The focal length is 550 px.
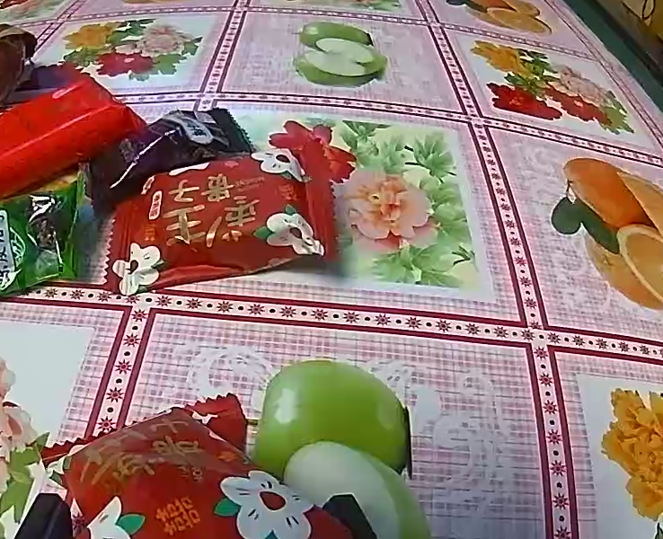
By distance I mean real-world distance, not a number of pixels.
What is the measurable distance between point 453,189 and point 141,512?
0.174 m

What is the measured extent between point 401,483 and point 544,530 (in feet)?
0.141

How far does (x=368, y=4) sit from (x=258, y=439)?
327 millimetres

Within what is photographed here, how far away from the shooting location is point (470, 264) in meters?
0.192

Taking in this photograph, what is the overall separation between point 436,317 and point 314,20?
23.6cm

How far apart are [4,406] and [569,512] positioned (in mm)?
165

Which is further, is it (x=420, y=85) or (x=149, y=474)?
(x=420, y=85)

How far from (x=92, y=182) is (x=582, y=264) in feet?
0.624

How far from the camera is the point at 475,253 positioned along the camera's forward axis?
19.7 centimetres

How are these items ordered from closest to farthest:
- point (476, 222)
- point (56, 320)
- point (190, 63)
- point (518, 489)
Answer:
point (518, 489), point (56, 320), point (476, 222), point (190, 63)

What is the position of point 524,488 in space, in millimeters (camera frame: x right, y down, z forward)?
(56, 56, 137)

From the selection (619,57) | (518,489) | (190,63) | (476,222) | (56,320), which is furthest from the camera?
(619,57)

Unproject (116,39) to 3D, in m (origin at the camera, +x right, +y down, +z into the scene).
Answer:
(-0.121, -0.145, 0.300)

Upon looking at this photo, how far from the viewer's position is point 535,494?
0.446 feet

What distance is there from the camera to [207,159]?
0.625ft

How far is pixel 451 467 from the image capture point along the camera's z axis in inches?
5.49

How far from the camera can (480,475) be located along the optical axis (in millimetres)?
139

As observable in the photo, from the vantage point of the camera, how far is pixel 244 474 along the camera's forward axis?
9.9 centimetres

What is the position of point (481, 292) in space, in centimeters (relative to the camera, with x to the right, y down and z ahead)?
(5.2, 0.6, 18.4)

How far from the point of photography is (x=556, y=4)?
0.445 meters

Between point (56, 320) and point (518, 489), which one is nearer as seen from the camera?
point (518, 489)

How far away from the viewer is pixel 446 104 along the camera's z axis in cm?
26.9

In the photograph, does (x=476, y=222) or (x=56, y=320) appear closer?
(x=56, y=320)
